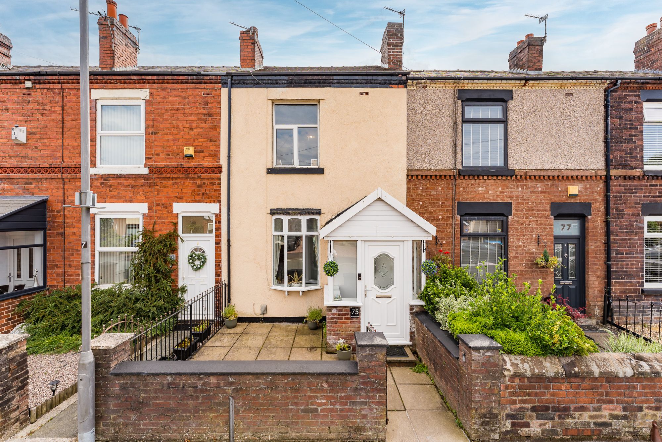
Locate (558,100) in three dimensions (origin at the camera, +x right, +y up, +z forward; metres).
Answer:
(6.55, 3.47, 8.40)

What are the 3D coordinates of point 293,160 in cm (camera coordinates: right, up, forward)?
(-104, 168, 812)

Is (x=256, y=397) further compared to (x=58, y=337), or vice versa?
(x=58, y=337)

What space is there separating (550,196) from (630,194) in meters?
2.31

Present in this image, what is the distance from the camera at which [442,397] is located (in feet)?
15.8

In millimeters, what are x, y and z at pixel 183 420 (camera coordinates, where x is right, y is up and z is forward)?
(-1971, -2677, 3908)

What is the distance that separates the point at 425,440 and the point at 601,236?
27.2 feet

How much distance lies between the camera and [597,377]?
384 centimetres

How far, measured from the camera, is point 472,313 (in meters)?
4.97

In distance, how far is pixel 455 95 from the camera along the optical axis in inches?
330

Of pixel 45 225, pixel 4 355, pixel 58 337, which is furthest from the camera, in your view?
pixel 45 225

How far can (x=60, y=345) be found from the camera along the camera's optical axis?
632 cm

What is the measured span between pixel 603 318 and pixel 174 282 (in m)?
12.0

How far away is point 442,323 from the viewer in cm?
552

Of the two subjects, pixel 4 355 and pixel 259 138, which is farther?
pixel 259 138

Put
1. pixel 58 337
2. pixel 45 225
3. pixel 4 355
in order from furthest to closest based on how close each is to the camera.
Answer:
pixel 45 225 > pixel 58 337 > pixel 4 355

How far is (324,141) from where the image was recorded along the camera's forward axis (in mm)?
7988

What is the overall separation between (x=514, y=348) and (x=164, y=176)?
28.1ft

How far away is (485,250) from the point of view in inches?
333

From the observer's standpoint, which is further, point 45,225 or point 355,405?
point 45,225

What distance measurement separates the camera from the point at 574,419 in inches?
152

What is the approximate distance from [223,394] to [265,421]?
67 cm

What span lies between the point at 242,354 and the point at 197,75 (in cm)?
715
